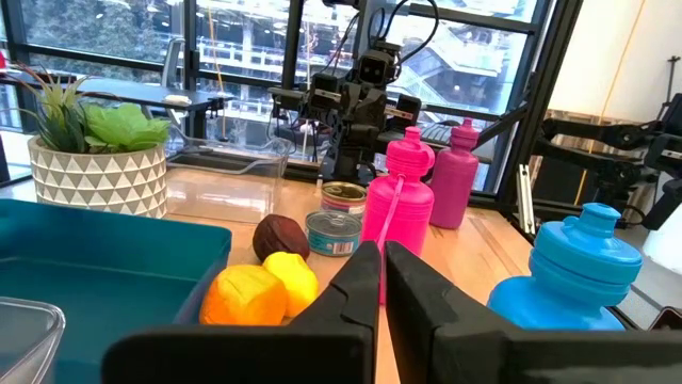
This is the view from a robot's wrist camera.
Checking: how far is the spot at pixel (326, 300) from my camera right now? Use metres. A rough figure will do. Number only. 0.07
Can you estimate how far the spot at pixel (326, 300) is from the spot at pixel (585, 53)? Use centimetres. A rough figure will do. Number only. 285
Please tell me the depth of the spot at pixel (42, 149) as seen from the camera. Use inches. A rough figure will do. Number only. 17
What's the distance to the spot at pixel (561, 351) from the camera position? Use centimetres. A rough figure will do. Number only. 3
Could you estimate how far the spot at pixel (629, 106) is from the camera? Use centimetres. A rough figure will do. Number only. 234
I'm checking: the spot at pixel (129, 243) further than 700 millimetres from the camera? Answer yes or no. No.
